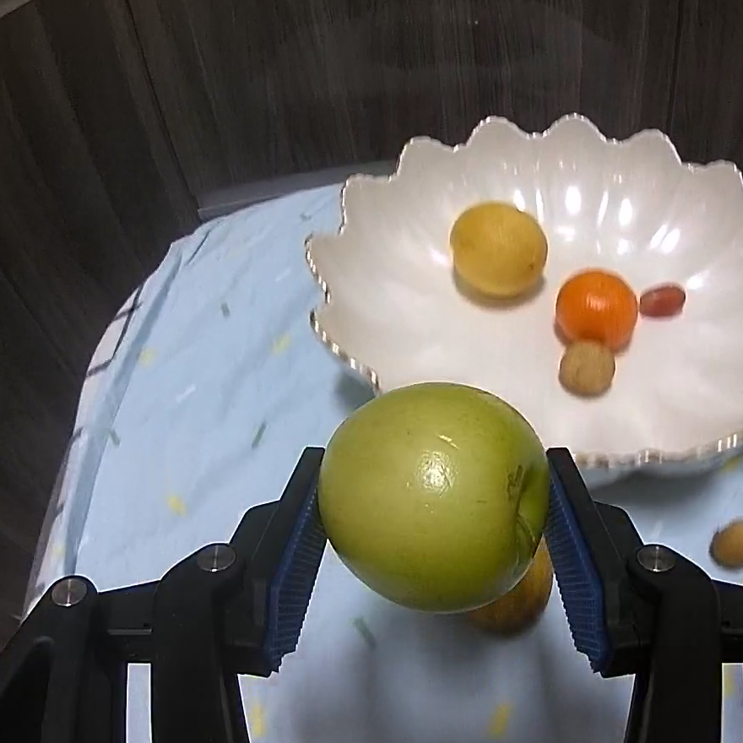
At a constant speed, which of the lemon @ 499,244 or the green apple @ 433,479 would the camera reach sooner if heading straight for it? The green apple
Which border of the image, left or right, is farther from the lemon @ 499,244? Left
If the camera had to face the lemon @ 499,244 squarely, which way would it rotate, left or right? Right
